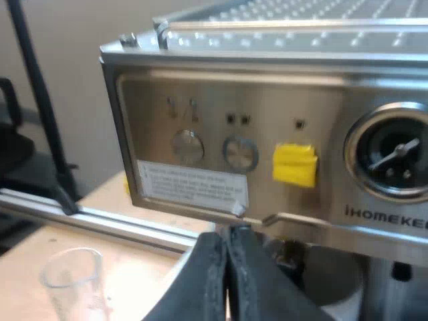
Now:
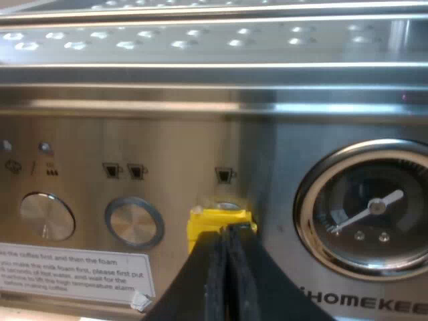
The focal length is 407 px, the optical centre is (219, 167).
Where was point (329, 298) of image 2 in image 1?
[366, 214]
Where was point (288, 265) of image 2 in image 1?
[339, 186]
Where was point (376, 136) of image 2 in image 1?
[395, 100]
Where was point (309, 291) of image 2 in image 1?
[352, 208]
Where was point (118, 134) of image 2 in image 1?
[242, 93]
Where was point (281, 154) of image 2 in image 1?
[337, 109]
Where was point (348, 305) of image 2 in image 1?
[379, 220]
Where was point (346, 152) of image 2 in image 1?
[377, 110]
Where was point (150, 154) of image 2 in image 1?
[259, 106]
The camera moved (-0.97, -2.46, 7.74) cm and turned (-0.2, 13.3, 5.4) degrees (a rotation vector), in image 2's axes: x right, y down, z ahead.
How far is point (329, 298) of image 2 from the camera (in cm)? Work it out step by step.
Match in image 1: (366, 214)
Lens distortion: small
Without the rotation = (366, 214) rotated by (0.2, -13.3, -5.4) degrees = (269, 201)
Shift in y = 201 - 298 = -97 px
Pixels from centre = 201 - 167 = 34 px
Depth = (focal length × move down - pixels from centre × move ahead) / shift = (407 × (-2.46) - 34 × 7.74) / (-97) = (-1001.22 - 263.16) / (-97) = -1264.38 / (-97) = 13.0 cm
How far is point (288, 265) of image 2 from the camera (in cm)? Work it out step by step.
Match in image 1: (339, 186)
Lens distortion: small
Without the rotation = (339, 186) rotated by (0.2, -13.3, -5.4) degrees = (242, 177)
Shift in y = 177 - 265 = -88 px
Pixels from centre = 177 - 167 = 10 px
Depth = (focal length × move down - pixels from centre × move ahead) / shift = (407 × (-2.46) - 10 × 7.74) / (-88) = (-1001.22 - 77.4) / (-88) = -1078.62 / (-88) = 12.3 cm
